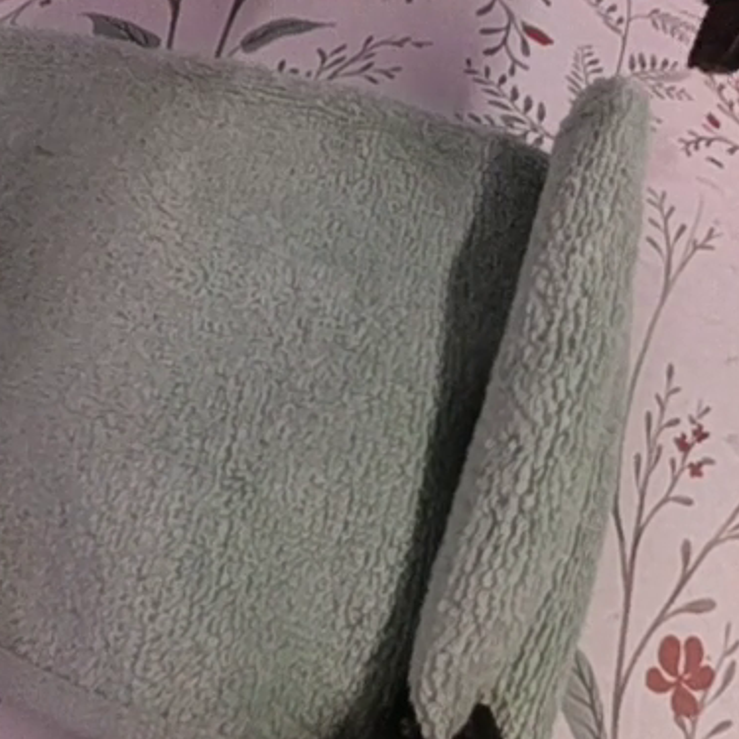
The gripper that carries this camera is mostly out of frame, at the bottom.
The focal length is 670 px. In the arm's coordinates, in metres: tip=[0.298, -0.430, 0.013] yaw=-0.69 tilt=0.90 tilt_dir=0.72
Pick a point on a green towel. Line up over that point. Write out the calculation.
Green towel: pixel (217, 369)
Where the gripper would land: (428, 726)
Error right in the picture ~ -0.038 m
Error up in the picture ~ 0.054 m
Picture right, in the arm's axes = (cos(yaw), sin(yaw)) = (cos(-0.69), sin(-0.69)) = (0.771, -0.637)
Picture up, in the arm's axes = (-sin(yaw), cos(yaw)) = (0.637, 0.771)
Move = error right * picture right + error up * picture up = -0.038 * (0.771, -0.637) + 0.054 * (0.637, 0.771) = (0.005, 0.066) m
Target = tip + move = (0.298, -0.430) + (0.005, 0.066) = (0.303, -0.364) m
Length of the move = sqrt(0.005**2 + 0.066**2) = 0.066 m
Lined up before moving (within 0.02 m)? 0.066 >= 0.02, so no
